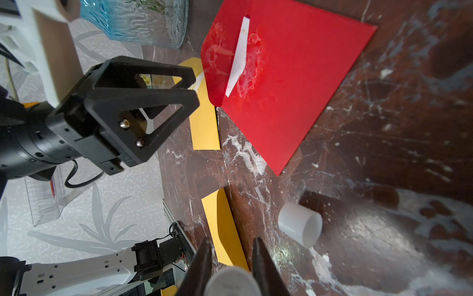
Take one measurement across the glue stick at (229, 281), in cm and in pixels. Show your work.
True size ~ 1.9 cm
Edges: (208, 281), (256, 281)
Size in the image = 256 - 208 = 48 px
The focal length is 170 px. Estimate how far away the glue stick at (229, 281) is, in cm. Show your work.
Distance from the camera = focal length * true size / size in the image = 170 * 1.9 / 48 = 6.7 cm
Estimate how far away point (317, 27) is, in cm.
10.4
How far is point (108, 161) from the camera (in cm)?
15.0
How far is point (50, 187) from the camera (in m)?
0.513
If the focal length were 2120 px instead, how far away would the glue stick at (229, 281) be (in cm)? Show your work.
Distance from the camera = focal length * true size / size in the image = 2120 * 1.9 / 48 = 83.9 cm
